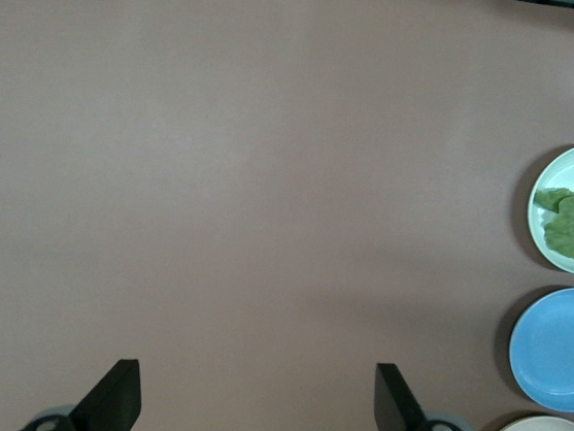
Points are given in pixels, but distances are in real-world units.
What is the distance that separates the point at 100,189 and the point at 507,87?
64.0 cm

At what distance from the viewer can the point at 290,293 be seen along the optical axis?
623mm

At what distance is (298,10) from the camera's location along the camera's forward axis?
1.981 ft

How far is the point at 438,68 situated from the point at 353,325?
413 millimetres

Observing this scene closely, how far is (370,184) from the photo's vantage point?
2.021 ft

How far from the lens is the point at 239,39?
605 millimetres

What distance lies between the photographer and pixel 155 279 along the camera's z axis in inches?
24.47

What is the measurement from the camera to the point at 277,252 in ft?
2.035

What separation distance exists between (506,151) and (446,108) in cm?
11.3

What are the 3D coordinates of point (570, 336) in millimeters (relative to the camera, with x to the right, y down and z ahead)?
(446, 191, 620)

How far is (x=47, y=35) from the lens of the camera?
604 millimetres

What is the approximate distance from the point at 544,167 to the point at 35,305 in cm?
82.6

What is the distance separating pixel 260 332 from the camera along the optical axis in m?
0.626

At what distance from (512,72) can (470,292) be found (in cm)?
34.0

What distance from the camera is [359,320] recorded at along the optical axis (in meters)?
0.626

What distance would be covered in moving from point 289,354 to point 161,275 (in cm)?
23.7

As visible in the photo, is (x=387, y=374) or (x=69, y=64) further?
(x=69, y=64)

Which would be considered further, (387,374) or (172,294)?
(172,294)

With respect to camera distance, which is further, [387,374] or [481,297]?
[481,297]

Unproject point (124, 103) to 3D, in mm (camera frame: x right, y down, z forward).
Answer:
(-248, -170, 609)

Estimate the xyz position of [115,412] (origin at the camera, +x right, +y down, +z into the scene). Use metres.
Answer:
(-0.056, 0.064, 0.126)
